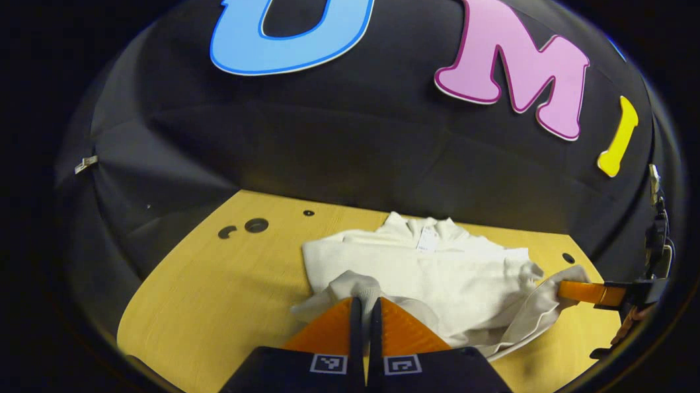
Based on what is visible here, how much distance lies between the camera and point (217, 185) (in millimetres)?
492

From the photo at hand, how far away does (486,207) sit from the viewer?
412mm

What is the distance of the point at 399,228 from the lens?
0.441m

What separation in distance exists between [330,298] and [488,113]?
362 millimetres

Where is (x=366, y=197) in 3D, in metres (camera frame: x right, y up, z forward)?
(0.036, -0.003, 0.459)

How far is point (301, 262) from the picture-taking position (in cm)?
35.0

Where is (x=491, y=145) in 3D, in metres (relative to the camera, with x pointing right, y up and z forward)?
(0.244, 0.106, 0.301)

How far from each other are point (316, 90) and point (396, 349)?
35.6 centimetres

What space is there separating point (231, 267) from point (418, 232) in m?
0.383

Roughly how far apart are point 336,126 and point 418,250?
0.300 metres

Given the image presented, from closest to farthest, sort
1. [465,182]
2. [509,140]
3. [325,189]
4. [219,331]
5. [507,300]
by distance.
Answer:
[219,331] < [507,300] < [509,140] < [465,182] < [325,189]

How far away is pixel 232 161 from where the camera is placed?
42.6 cm

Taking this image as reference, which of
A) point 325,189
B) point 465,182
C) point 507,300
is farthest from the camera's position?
point 325,189

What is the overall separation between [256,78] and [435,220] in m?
0.502

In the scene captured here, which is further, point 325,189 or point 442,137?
point 325,189

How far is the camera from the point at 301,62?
0.830 feet

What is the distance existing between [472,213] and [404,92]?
345 millimetres

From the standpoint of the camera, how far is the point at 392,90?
0.277m

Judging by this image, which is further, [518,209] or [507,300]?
[518,209]

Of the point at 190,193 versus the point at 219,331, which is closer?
the point at 219,331

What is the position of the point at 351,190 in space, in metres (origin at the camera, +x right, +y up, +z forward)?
(0.003, 0.015, 0.450)

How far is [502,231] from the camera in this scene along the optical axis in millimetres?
444

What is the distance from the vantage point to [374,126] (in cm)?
32.7
